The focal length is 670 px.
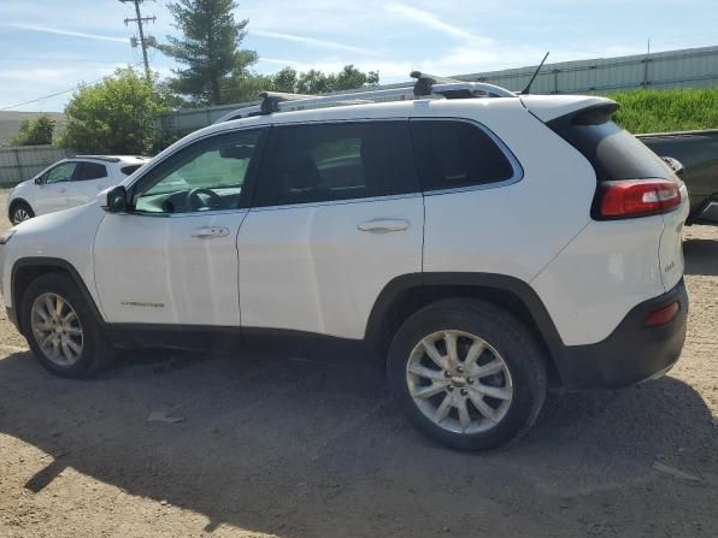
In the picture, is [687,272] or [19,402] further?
[687,272]

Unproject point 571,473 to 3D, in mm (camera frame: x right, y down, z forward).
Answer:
(1054, 1016, 3302)

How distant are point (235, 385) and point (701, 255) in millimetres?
5868

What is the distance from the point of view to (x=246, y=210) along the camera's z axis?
13.2ft

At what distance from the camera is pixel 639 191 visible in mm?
3113

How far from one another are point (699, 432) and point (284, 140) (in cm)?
288

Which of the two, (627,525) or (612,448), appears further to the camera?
(612,448)

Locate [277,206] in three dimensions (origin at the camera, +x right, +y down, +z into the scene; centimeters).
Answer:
(-48, -37, 393)

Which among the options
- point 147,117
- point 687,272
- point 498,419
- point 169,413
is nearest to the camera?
point 498,419

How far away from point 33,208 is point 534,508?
1364 centimetres

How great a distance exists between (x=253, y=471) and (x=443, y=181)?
183 centimetres

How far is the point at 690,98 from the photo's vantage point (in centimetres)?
1703

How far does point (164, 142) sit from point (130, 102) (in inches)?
101

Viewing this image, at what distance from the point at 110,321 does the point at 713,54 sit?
72.1 feet

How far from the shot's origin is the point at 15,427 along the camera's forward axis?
166 inches

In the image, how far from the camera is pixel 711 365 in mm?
4548

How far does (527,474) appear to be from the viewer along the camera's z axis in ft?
10.9

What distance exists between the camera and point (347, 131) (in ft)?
12.6

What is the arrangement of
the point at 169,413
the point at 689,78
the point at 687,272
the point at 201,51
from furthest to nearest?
the point at 201,51 → the point at 689,78 → the point at 687,272 → the point at 169,413

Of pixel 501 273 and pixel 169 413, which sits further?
pixel 169 413

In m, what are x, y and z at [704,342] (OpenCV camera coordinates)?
(2.58, 0.55, 4.98)

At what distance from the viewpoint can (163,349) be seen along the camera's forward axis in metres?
5.53

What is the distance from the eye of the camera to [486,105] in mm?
3472
